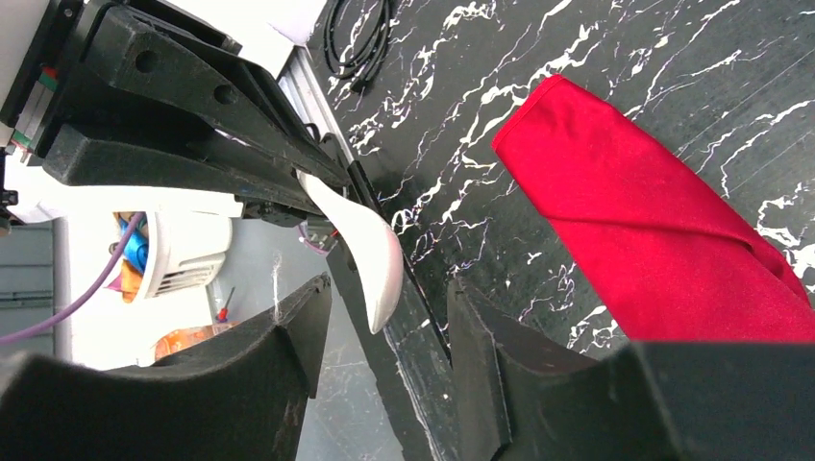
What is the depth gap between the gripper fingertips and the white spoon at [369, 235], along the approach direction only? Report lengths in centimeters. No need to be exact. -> 3 centimeters.
